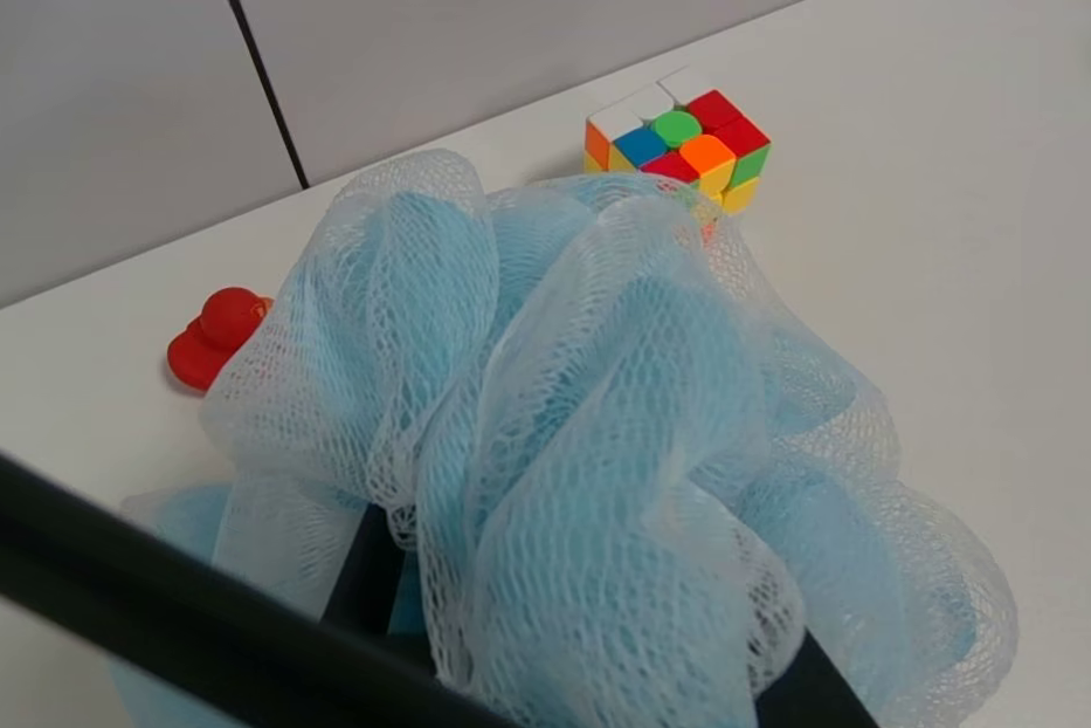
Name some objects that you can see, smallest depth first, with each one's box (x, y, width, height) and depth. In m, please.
colorful puzzle cube: [585, 68, 186, 146], 0.318 m
red rubber duck: [166, 287, 106, 105], 0.336 m

